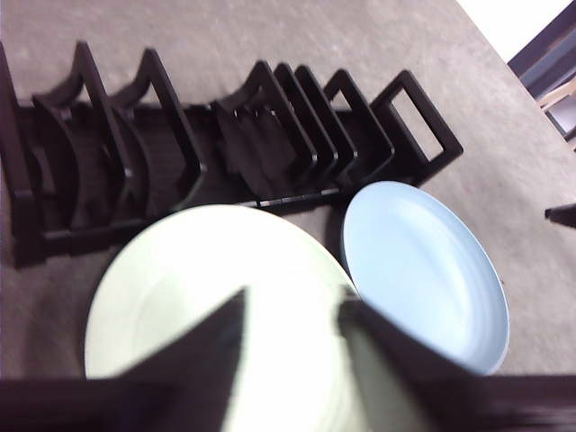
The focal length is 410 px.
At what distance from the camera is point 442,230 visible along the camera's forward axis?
0.473m

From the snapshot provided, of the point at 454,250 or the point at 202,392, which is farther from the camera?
the point at 454,250

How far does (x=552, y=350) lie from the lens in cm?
46.1

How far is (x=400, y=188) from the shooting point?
44.6 centimetres

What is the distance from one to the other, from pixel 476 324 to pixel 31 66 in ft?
1.523

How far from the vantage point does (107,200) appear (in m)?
0.253

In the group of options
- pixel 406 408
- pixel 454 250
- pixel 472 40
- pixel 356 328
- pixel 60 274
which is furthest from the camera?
pixel 472 40

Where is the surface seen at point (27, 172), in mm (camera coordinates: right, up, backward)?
(-133, 22, -205)

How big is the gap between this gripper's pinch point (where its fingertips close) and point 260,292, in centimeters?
19.2

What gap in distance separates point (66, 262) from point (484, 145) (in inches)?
23.90

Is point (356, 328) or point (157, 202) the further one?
point (157, 202)

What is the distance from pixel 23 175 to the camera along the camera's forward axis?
0.663ft

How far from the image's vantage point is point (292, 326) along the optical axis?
1.042 ft

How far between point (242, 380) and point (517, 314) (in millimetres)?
343

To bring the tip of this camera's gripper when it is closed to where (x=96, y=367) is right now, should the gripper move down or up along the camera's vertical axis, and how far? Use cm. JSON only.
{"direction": "down", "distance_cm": 5.9}

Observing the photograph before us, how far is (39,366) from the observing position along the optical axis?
0.755ft

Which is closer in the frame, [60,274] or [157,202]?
[60,274]

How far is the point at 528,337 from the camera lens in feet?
1.485

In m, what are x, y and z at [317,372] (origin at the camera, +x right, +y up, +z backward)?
(0.017, -0.117, -0.307)

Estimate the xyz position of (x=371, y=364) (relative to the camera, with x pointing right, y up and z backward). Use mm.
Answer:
(18, -34, -96)

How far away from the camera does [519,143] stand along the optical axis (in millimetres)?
724

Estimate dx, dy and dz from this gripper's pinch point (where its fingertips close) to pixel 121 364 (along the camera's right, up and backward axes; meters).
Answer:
(-0.104, -0.062, -0.114)

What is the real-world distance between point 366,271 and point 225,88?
23.3 cm

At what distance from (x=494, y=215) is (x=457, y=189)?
6.5 cm

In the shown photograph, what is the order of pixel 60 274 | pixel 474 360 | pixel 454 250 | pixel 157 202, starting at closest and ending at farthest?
pixel 60 274 < pixel 157 202 < pixel 474 360 < pixel 454 250

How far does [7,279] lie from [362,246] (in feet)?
0.924

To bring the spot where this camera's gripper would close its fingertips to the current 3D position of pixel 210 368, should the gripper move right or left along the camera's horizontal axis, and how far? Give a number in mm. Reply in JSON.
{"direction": "left", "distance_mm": 18}
